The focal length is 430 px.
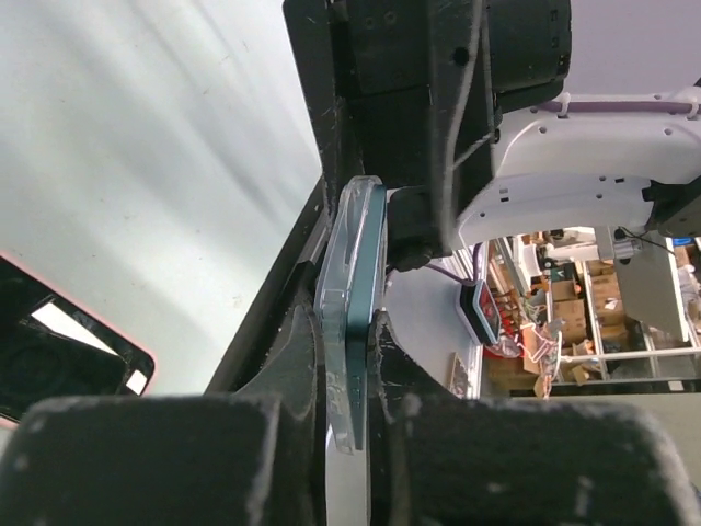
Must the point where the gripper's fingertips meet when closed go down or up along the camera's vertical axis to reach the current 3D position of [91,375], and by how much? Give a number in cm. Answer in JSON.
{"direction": "down", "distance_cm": 5.0}

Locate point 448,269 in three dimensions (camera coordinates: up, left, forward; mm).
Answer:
(-5, -194, 884)

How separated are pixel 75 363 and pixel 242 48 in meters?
0.367

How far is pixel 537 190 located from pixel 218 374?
0.353 meters

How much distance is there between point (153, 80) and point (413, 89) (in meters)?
0.271

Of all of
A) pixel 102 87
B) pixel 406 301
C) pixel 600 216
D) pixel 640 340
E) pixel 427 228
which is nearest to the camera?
pixel 427 228

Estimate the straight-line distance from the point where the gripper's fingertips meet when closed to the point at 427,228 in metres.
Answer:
0.046

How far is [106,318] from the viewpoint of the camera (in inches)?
11.42

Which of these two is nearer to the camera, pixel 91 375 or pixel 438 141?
pixel 438 141

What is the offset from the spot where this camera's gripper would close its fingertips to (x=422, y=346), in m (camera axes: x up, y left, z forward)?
(-0.117, -0.116, 0.568)

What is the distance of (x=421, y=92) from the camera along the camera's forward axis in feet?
0.623

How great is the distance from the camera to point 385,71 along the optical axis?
19.7cm

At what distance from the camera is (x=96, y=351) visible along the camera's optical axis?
0.271m

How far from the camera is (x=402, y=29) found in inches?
7.53

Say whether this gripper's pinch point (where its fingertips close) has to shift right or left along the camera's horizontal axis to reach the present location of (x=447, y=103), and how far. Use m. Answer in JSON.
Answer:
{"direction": "right", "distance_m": 0.040}

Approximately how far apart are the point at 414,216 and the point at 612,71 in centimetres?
60.9

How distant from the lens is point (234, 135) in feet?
1.421

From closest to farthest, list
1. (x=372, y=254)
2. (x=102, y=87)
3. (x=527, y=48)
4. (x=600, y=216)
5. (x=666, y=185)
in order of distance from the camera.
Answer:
(x=372, y=254), (x=527, y=48), (x=102, y=87), (x=666, y=185), (x=600, y=216)

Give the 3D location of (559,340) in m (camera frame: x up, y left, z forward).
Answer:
(-0.680, -1.888, 3.922)

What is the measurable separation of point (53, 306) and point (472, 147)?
255mm

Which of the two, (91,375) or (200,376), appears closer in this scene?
(91,375)

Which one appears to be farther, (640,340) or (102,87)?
(640,340)

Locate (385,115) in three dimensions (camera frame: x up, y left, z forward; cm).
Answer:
(6.8, -1.4, 19.1)

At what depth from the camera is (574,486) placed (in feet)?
0.098

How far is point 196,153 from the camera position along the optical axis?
0.385 metres

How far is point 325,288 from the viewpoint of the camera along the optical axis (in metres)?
0.129

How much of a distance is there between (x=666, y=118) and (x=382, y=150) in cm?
26.9
